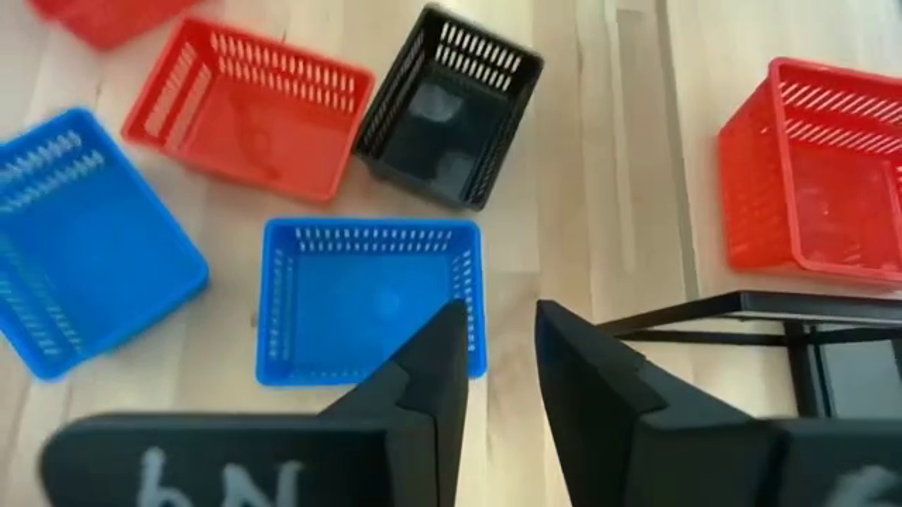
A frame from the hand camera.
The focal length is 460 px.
In this image, the farther of the blue basket located at (364,275) and the red basket located at (248,107) from the gripper's fingertips is the red basket.
In the image, the black basket located at (455,90) is, relative to the red basket located at (248,107), on the right.
The black basket located at (455,90) is the target; the vertical direction the blue basket located at (364,275) needs to travel in the image is up.
